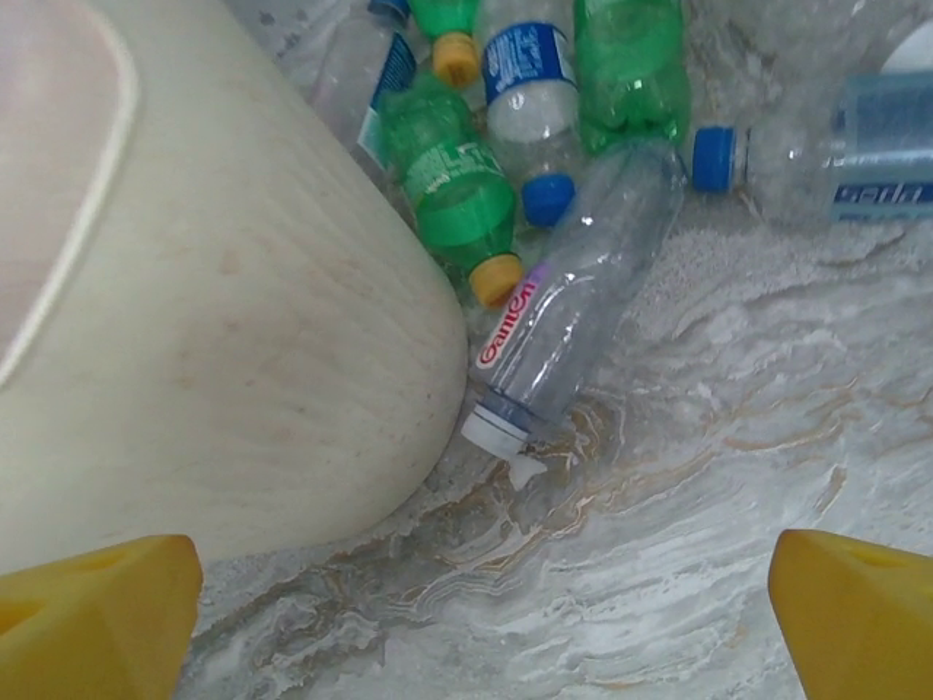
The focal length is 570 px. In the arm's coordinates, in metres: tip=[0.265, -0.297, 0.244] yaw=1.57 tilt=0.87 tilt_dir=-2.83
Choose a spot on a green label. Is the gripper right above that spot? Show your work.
Green label: pixel (442, 164)
Spot straight below the gripper: (632, 568)
Error right in the picture ≈ -0.075 m
Error up in the picture ≈ 0.213 m
Picture right, in the arm's axes = (cos(yaw), sin(yaw)) = (cos(1.57), sin(1.57)) = (0.001, 1.000)
Picture up, in the arm's axes = (-sin(yaw), cos(yaw)) = (-1.000, 0.001)
Move = error right * picture right + error up * picture up = -0.075 * (0.001, 1.000) + 0.213 * (-1.000, 0.001) = (-0.213, -0.075) m
New position = tip + move = (0.265, -0.297) + (-0.213, -0.075) = (0.052, -0.372) m
Length of the move = sqrt((-0.213)^2 + (-0.075)^2) = 0.226 m
Lined up (within 0.02 m)? 0.226 >= 0.02, so no
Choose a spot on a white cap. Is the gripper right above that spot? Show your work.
White cap: pixel (484, 429)
Spot straight below the gripper: (632, 568)
Error right in the picture ≈ -0.061 m
Error up in the picture ≈ 0.066 m
Picture right, in the arm's axes = (cos(yaw), sin(yaw)) = (cos(1.57), sin(1.57)) = (0.001, 1.000)
Picture up, in the arm's axes = (-sin(yaw), cos(yaw)) = (-1.000, 0.001)
Move = error right * picture right + error up * picture up = -0.061 * (0.001, 1.000) + 0.066 * (-1.000, 0.001) = (-0.066, -0.061) m
New position = tip + move = (0.265, -0.297) + (-0.066, -0.061) = (0.199, -0.358) m
Length of the move = sqrt((-0.066)^2 + (-0.061)^2) = 0.090 m
Lined up (within 0.02 m)? 0.090 >= 0.02, so no
